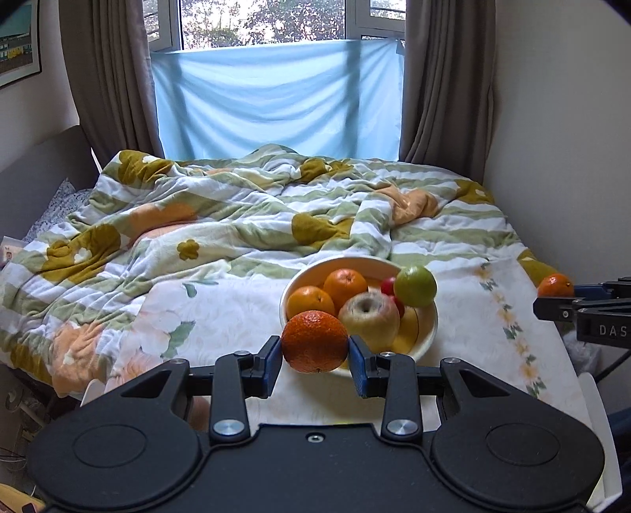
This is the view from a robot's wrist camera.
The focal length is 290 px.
Give me the direct distance from the pale apple near (370, 318) to the rumpled green-striped quilt near (237, 213). No need to be exact.
Answer: Straight line: 70 cm.
How much extra distance from the camera does the rumpled green-striped quilt near (237, 213) have compared with the pale apple near (370, 318)? No need to be exact.
Answer: Close to 58 cm.
Is the spot at (234, 71) farther from the camera than the green apple near (415, 286), or is it the other way around?
Answer: Farther: the spot at (234, 71)
Can you measure the green apple near (415, 286) to the cream bowl near (428, 330)? No need to be exact.
Answer: Best guess: 6 cm.
Check: the spot at (414, 103) nearer than 200 cm to camera?
Answer: Yes.
How far away from the viewer does the cream bowl near (428, 330) sit? No need to be exact.
Answer: 33 cm or so.
how far is the spot at (234, 71) from the spot at (414, 103) in real life
No need to be exact.
Answer: I get 89 cm.
Need depth of the spot at (438, 282) from the camera. No need to be exact.
Answer: I'd estimate 44 cm.
